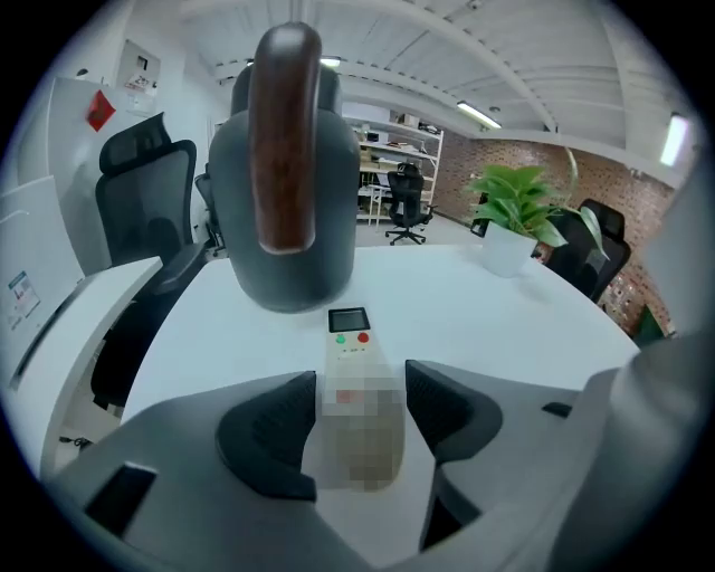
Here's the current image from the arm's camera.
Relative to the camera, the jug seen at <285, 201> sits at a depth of 59 mm.
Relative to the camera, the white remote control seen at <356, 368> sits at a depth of 119 mm.
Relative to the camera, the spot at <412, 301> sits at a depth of 190 mm.
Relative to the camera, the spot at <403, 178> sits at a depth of 1813 mm.
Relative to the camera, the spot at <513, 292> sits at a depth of 222 mm.
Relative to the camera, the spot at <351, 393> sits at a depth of 102 mm.
